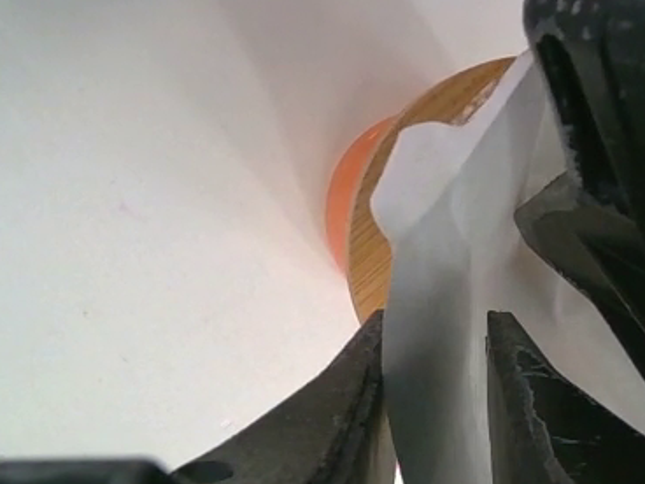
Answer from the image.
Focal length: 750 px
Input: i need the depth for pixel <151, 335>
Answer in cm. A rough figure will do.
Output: Around 33cm.
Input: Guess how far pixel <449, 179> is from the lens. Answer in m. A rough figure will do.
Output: Around 0.12m.
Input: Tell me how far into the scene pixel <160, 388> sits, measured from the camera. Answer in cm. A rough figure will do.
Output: Around 33cm.
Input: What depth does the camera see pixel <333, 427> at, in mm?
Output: Around 89mm.
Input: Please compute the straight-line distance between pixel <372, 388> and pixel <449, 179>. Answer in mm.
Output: Around 36mm.
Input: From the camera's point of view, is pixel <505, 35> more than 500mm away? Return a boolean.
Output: False
